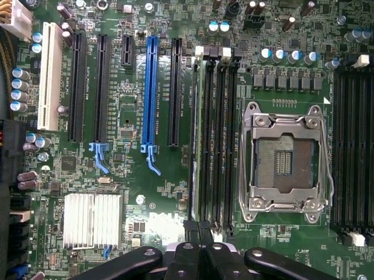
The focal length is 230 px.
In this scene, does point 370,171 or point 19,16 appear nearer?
point 19,16

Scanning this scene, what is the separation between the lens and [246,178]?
0.643 ft

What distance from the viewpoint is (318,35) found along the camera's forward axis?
0.668 feet

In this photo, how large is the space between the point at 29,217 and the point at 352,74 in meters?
0.30

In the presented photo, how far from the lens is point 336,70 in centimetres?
19.9

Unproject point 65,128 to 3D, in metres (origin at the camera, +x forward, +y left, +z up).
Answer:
(0.194, 0.103, 0.012)

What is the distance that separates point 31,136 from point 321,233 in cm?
25.9

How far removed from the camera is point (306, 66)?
0.664 feet

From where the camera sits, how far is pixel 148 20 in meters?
0.20

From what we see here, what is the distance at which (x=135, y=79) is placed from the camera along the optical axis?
197 millimetres

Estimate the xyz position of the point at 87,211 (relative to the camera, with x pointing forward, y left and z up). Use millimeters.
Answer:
(184, 79, -56)

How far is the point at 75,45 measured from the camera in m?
0.19

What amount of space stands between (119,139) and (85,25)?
0.337 ft

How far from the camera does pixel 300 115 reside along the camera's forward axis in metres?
0.20

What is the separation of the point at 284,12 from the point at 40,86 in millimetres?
216

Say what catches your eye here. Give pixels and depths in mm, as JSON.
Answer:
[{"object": "ribbed silver heatsink", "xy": [93, 218], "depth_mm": 184}, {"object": "thin pale-green strip", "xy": [198, 134], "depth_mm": 187}]
